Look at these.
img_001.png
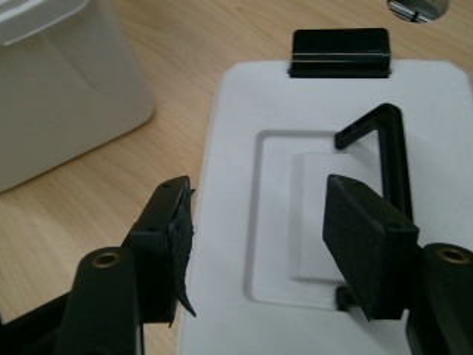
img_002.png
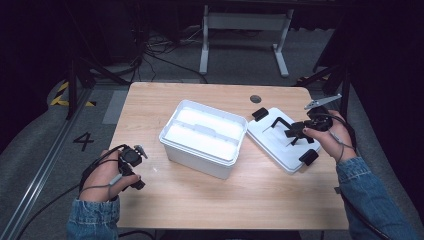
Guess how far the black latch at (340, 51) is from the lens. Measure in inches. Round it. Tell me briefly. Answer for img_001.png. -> About 9 inches.
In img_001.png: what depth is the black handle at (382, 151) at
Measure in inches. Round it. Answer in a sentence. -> That's 7 inches.
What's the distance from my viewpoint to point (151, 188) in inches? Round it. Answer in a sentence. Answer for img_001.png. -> I'd say 10 inches.
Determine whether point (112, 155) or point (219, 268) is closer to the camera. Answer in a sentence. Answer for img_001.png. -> Point (219, 268) is closer.
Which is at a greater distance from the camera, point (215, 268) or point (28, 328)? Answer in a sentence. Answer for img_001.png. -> I think point (215, 268).
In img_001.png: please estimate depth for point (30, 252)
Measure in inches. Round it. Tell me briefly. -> Somewhere near 9 inches.
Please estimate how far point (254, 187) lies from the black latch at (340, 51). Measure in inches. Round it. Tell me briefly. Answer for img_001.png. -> Roughly 5 inches.
